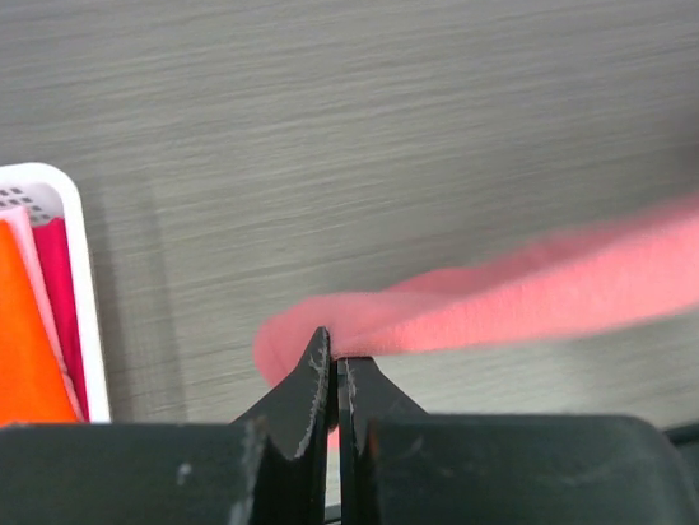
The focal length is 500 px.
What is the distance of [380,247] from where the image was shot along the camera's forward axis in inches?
19.41

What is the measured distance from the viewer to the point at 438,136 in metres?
0.52

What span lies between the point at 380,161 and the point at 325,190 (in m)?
0.06

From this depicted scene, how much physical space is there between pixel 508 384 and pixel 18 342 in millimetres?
421

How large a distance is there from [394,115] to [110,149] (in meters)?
0.28

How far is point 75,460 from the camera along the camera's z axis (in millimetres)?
32

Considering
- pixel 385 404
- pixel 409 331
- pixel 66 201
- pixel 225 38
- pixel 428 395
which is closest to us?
pixel 385 404

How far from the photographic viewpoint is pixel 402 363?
1.561 feet

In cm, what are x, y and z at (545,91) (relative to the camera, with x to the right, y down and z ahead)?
(20.7, -18.1, 53.1)

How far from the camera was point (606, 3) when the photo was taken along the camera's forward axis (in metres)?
0.55

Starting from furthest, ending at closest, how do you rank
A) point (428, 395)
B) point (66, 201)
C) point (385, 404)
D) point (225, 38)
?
1. point (225, 38)
2. point (428, 395)
3. point (66, 201)
4. point (385, 404)

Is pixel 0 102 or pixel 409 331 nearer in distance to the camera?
pixel 409 331

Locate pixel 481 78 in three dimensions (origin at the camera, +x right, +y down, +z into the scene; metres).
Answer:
(0.139, -0.193, 0.528)

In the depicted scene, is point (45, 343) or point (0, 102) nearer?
point (45, 343)

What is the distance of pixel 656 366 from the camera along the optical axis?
0.49 metres

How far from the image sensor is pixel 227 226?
0.49 metres

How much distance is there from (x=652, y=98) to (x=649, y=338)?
0.26m

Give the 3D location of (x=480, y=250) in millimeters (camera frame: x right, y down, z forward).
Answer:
(131, -12, 499)

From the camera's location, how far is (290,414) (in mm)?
82

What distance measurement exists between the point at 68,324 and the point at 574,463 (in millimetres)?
443

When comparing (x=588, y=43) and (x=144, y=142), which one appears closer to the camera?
(x=144, y=142)

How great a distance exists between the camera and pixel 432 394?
1.553ft

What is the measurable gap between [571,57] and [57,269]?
543 millimetres
